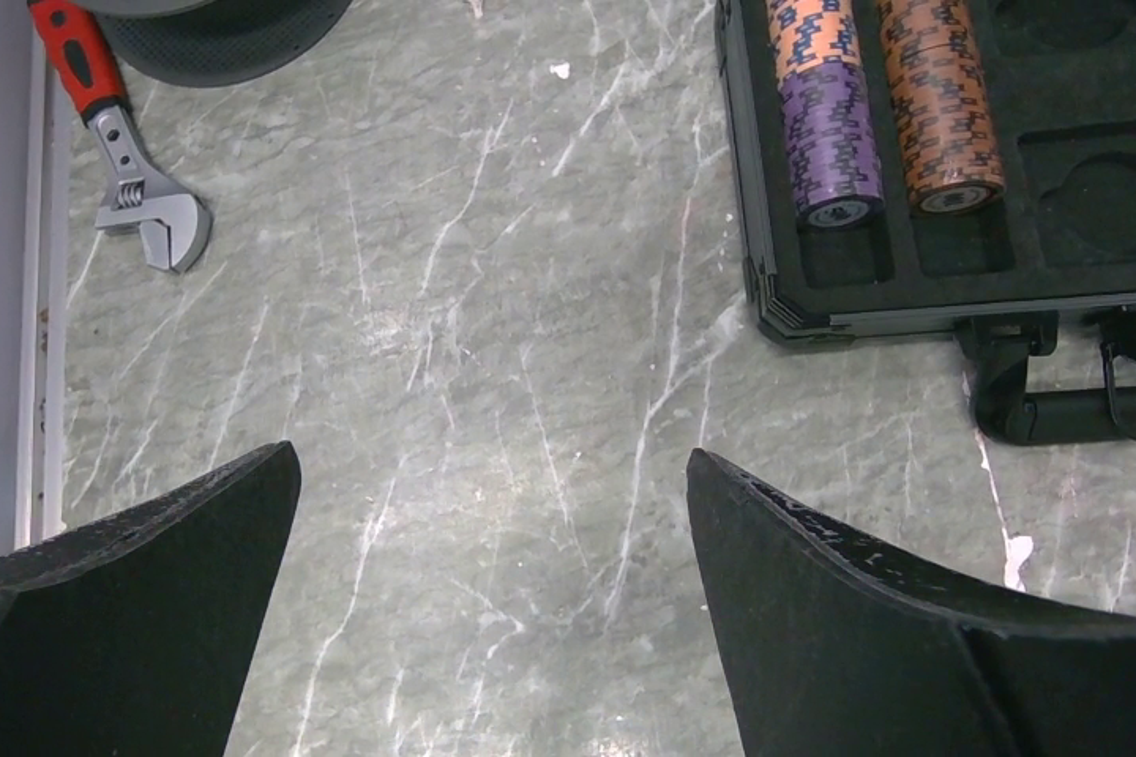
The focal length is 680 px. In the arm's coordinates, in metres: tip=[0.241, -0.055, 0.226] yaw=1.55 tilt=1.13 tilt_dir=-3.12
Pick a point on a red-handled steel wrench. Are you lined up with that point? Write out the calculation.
Red-handled steel wrench: pixel (149, 205)
Spot straight below the gripper: (545, 513)
Offset right in the picture ~ -0.239 m
Offset up in the picture ~ 0.180 m
Picture right, in the arm's axes = (cos(yaw), sin(yaw)) = (cos(1.55), sin(1.55)) = (0.021, 1.000)
Picture up, in the arm's axes = (-sin(yaw), cos(yaw)) = (-1.000, 0.021)
Move = offset right * picture right + offset up * picture up = -0.239 * (0.021, 1.000) + 0.180 * (-1.000, 0.021) = (-0.185, -0.235) m
Target = tip + move = (0.241, -0.055) + (-0.185, -0.235) = (0.056, -0.290) m
Distance to move = sqrt((-0.185)**2 + (-0.235)**2) = 0.299 m
Lined up (within 0.02 m)? 0.299 >= 0.02, so no
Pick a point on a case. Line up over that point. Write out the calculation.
Case: pixel (1068, 256)
Spot straight below the gripper: (545, 513)
Offset right in the picture ~ 0.246 m
Offset up in the picture ~ 0.115 m
Picture right, in the arm's axes = (cos(yaw), sin(yaw)) = (cos(1.55), sin(1.55)) = (0.021, 1.000)
Picture up, in the arm's axes = (-sin(yaw), cos(yaw)) = (-1.000, 0.021)
Move = offset right * picture right + offset up * picture up = 0.246 * (0.021, 1.000) + 0.115 * (-1.000, 0.021) = (-0.110, 0.248) m
Target = tip + move = (0.241, -0.055) + (-0.110, 0.248) = (0.131, 0.193) m
Distance to move = sqrt((-0.110)**2 + 0.248**2) = 0.271 m
Lined up before moving (within 0.02 m)? 0.271 >= 0.02, so no
